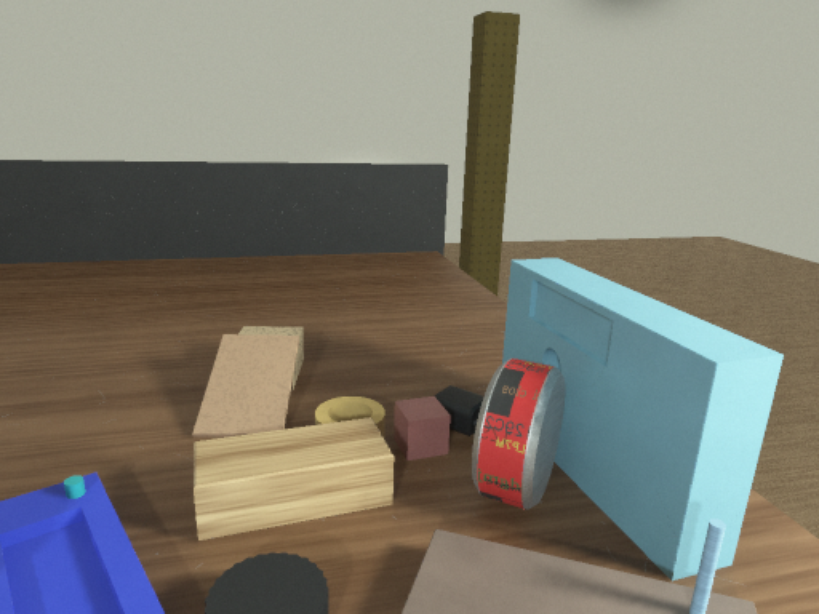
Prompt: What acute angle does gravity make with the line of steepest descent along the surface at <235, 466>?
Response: 90°

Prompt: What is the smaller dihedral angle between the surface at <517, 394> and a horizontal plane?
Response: 33°

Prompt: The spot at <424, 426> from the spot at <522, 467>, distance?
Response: 95 mm

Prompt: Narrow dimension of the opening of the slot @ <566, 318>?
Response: 28 mm

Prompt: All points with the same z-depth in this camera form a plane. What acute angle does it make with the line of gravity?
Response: 18°

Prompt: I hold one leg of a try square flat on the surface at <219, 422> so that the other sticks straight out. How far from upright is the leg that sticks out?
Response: 23°

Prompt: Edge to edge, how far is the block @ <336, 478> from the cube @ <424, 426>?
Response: 24 mm

